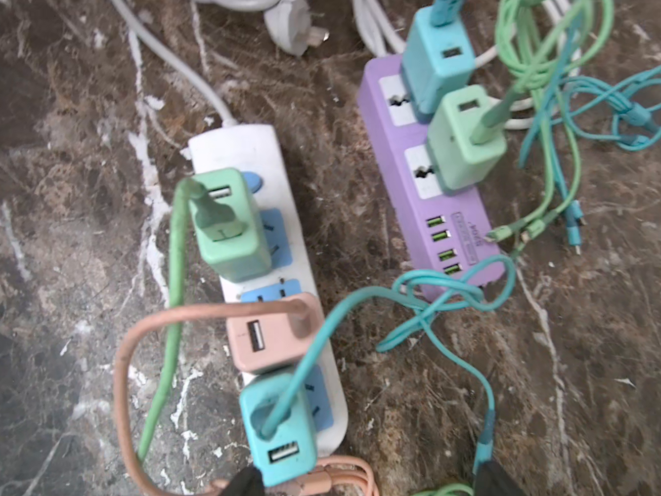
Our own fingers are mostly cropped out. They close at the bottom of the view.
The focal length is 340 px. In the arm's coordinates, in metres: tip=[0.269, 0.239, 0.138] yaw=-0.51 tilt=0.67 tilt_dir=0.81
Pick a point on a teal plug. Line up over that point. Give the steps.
Teal plug: at (284, 453)
Where the gripper would land: (332, 417)
Error right in the picture ≈ -0.024 m
Error up in the picture ≈ -0.006 m
Picture right, in the arm's axes = (cos(yaw), sin(yaw)) = (cos(-0.51), sin(-0.51)) = (0.873, -0.488)
Picture up, in the arm's axes = (-sin(yaw), cos(yaw)) = (0.488, 0.873)
Move = error right * picture right + error up * picture up = -0.024 * (0.873, -0.488) + (-0.006) * (0.488, 0.873) = (-0.024, 0.006) m
Target = tip + move = (0.269, 0.239) + (-0.024, 0.006) = (0.245, 0.245) m
Distance to move = sqrt((-0.024)^2 + 0.006^2) = 0.025 m
Already lined up (within 0.02 m)? 0.025 >= 0.02, so no
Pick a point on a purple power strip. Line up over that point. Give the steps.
Purple power strip: at (449, 217)
Where the gripper would land: (332, 417)
Error right in the picture ≈ 0.074 m
Error up in the picture ≈ 0.114 m
Picture right, in the arm's axes = (cos(yaw), sin(yaw)) = (cos(-0.51), sin(-0.51)) = (0.873, -0.488)
Picture up, in the arm's axes = (-sin(yaw), cos(yaw)) = (0.488, 0.873)
Move = error right * picture right + error up * picture up = 0.074 * (0.873, -0.488) + 0.114 * (0.488, 0.873) = (0.120, 0.063) m
Target = tip + move = (0.269, 0.239) + (0.120, 0.063) = (0.389, 0.302) m
Distance to move = sqrt(0.120^2 + 0.063^2) = 0.136 m
Already lined up (within 0.02 m)? 0.136 >= 0.02, so no
